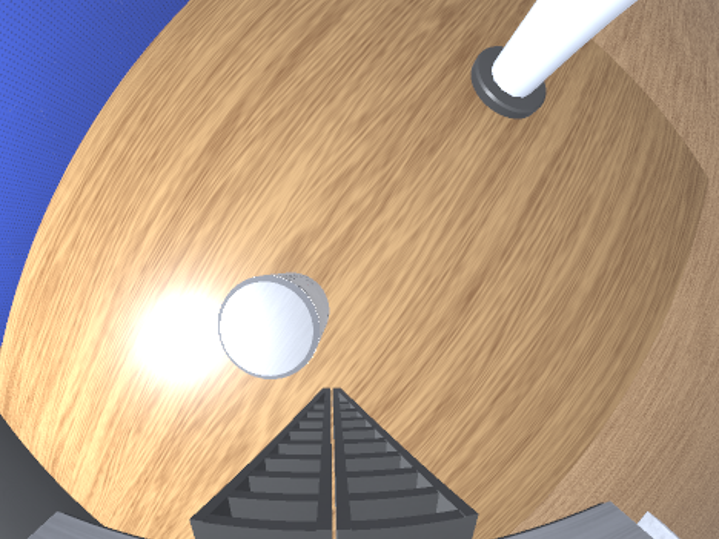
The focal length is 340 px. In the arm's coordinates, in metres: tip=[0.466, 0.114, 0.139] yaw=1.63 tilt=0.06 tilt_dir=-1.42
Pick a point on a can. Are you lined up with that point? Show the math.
Can: pixel (272, 324)
Going straight down, the gripper lands at: (343, 321)
Offset right in the picture ≈ -0.044 m
Offset up in the picture ≈ 0.015 m
Picture right, in the arm's axes = (cos(yaw), sin(yaw)) = (cos(1.63), sin(1.63)) = (-0.059, 0.998)
Picture up, in the arm's axes = (-sin(yaw), cos(yaw)) = (-0.998, -0.059)
Move = offset right · picture right + offset up · picture up = -0.044 · (-0.059, 0.998) + 0.015 · (-0.998, -0.059) = (-0.012, -0.045) m
New position = tip + move = (0.466, 0.114) + (-0.012, -0.045) = (0.454, 0.069) m
Distance to move = √((-0.012)² + (-0.045)²) = 0.047 m
Lined up (within 0.02 m)? 0.047 ≥ 0.02, so no
